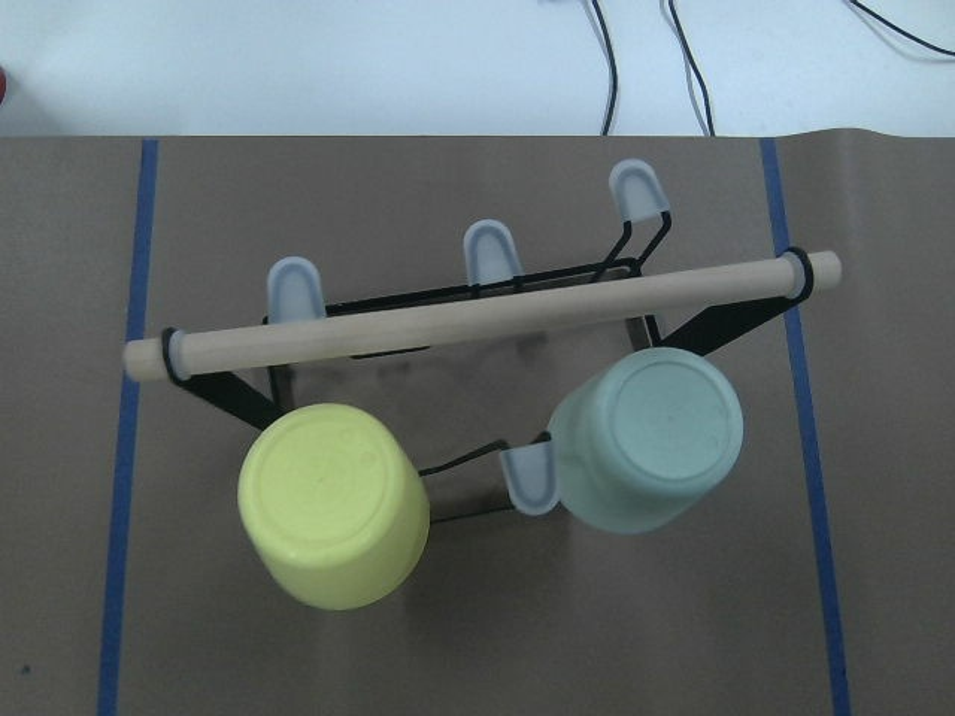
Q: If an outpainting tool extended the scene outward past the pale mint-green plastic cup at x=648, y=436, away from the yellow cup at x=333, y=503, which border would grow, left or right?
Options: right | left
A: right
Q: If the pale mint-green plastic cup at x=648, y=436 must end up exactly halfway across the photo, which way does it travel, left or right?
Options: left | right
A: left
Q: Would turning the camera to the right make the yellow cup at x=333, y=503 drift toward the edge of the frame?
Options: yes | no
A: yes
